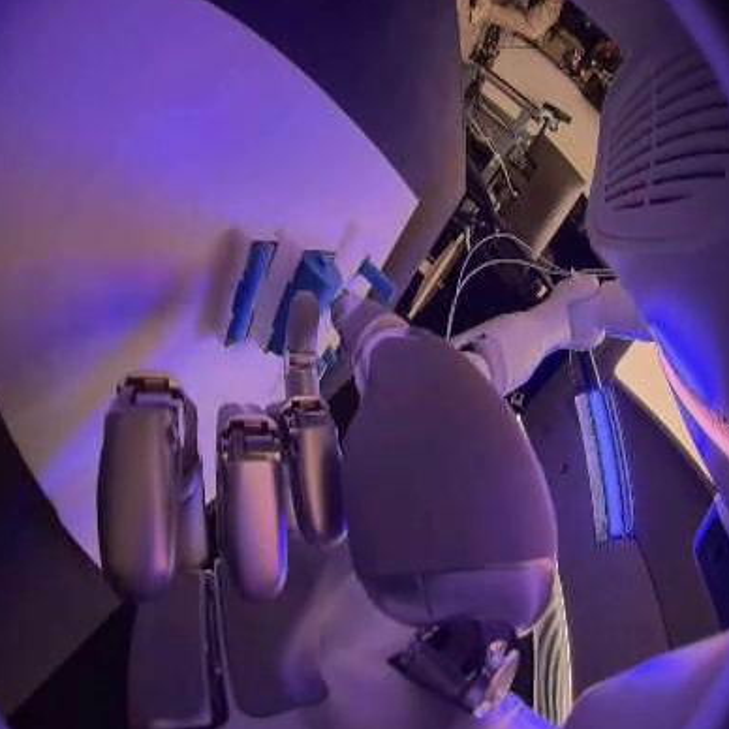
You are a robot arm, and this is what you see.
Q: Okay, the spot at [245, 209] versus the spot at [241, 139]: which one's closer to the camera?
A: Should be the spot at [241, 139].
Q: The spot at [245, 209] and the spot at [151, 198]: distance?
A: Approximately 0.047 metres.
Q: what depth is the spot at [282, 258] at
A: I'd estimate 0.127 metres.
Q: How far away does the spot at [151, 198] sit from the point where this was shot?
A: Estimated at 0.060 metres.
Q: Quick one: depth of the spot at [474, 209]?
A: It's about 0.697 metres away.
